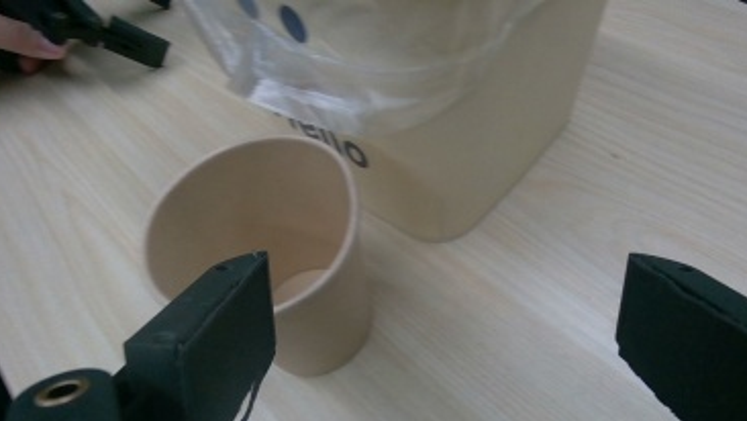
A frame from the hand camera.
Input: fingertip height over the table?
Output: 9.2 cm.
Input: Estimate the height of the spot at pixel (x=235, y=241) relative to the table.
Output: 4.3 cm.
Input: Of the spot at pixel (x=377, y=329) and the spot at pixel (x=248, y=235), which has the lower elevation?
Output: The spot at pixel (x=377, y=329).
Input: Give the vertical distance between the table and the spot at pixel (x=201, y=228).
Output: 6.1 cm.
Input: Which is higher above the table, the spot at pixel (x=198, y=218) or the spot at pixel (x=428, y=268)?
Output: The spot at pixel (x=198, y=218).
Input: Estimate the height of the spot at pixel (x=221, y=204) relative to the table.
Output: 6.2 cm.
